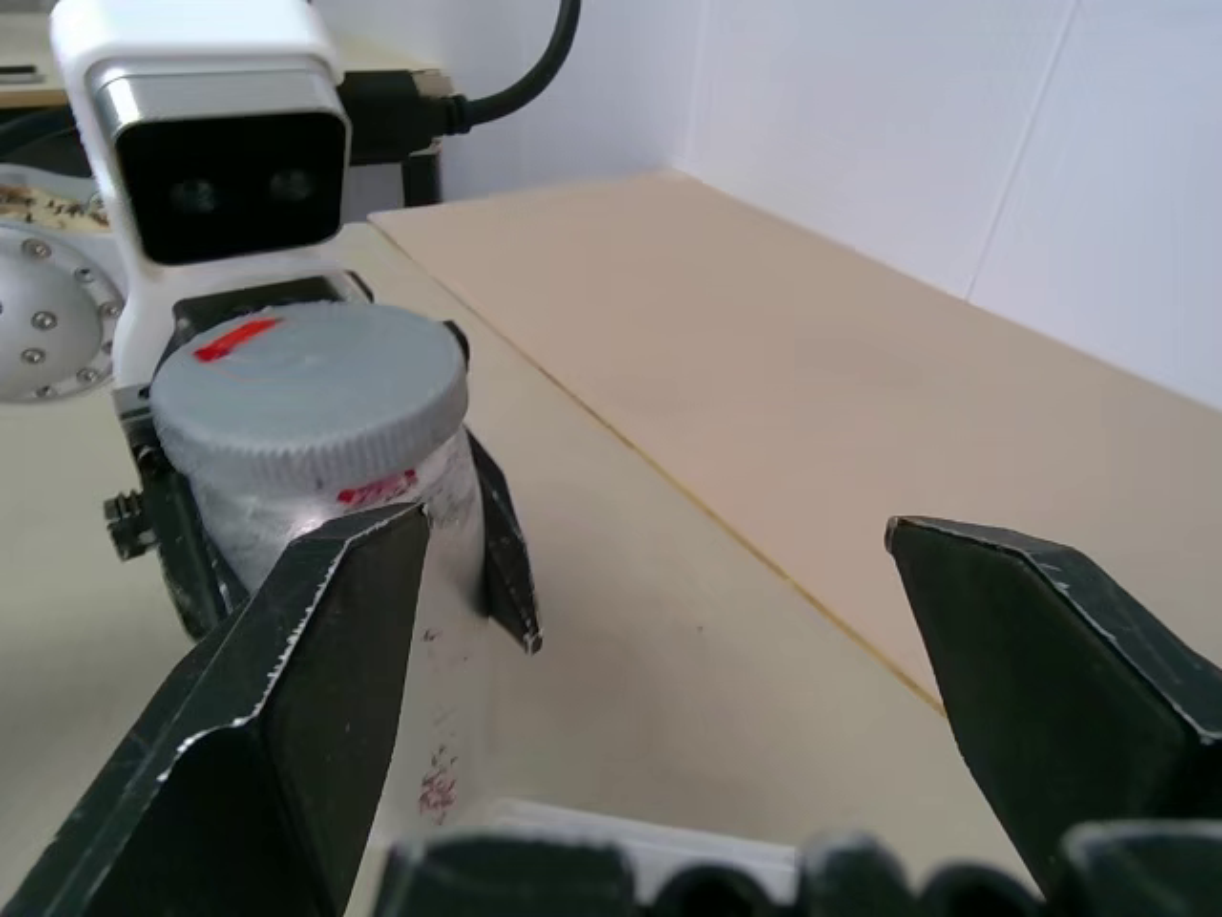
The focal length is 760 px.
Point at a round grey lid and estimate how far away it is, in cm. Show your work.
Location: (302, 400)
Edges: (151, 399), (466, 399)
Size in pixels = 466 − 151 = 315 px
Physical size ≈ 4.9 cm
Depth = focal length × physical size / size in pixels = 760 × 4.9 / 315 = 11.8 cm
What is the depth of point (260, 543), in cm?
12.0
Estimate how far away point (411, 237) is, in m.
0.72
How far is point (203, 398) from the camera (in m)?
0.12
